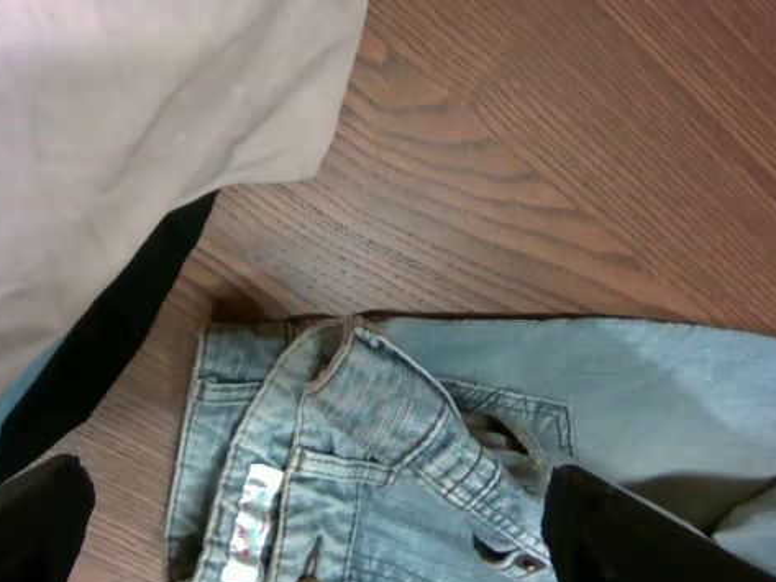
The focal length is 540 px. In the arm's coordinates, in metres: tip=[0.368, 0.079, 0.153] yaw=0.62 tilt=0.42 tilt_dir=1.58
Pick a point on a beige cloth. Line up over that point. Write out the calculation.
Beige cloth: at (12, 123)
Where the gripper would land: (234, 332)
Gap right in the image ≈ -0.079 m
Gap up in the image ≈ 0.082 m
Image right, in the arm's axes = (cos(yaw), sin(yaw)) = (cos(0.62), sin(0.62)) = (0.814, 0.581)
Image up, in the arm's axes = (-sin(yaw), cos(yaw)) = (-0.581, 0.814)
Move = gap right * image right + gap up * image up = -0.079 * (0.814, 0.581) + 0.082 * (-0.581, 0.814) = (-0.112, 0.021) m
Goal = tip + move = (0.368, 0.079) + (-0.112, 0.021) = (0.256, 0.100) m
Distance to move = sqrt((-0.112)^2 + 0.021^2) = 0.114 m
Lined up before moving (within 0.02 m)? 0.114 >= 0.02, so no
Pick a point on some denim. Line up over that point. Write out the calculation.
Denim: at (417, 417)
Where the gripper would land: (234, 332)
Gap right in the image ≈ 0.073 m
Gap up in the image ≈ -0.031 m
Image right, in the arm's axes = (cos(yaw), sin(yaw)) = (cos(0.62), sin(0.62)) = (0.814, 0.581)
Image up, in the arm's axes = (-sin(yaw), cos(yaw)) = (-0.581, 0.814)
Move = gap right * image right + gap up * image up = 0.073 * (0.814, 0.581) + (-0.031) * (-0.581, 0.814) = (0.077, 0.017) m
Goal = tip + move = (0.368, 0.079) + (0.077, 0.017) = (0.445, 0.096) m
Distance to move = sqrt(0.077^2 + 0.017^2) = 0.079 m
Lined up before moving (within 0.02 m)? 0.079 >= 0.02, so no
